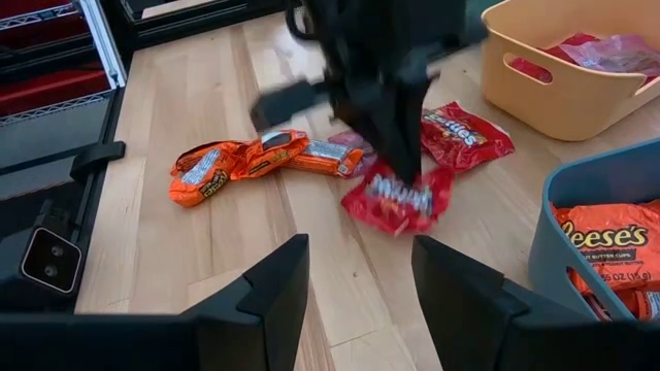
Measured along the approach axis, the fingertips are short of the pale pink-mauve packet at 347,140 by 9.4 in.
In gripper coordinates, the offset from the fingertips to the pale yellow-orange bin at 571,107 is 7.2 in to the right, 0.9 in up and 7.0 in forward.
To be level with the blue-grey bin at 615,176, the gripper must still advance 3.8 in.
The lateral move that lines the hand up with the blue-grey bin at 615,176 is 6.4 in to the right.
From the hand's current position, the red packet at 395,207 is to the right.
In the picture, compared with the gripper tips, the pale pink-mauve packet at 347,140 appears higher.
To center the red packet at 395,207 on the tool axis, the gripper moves 1.5 in to the right and 1.8 in down.
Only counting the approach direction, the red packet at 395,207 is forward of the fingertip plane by 5.3 in.
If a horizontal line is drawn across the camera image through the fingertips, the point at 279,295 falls below it.
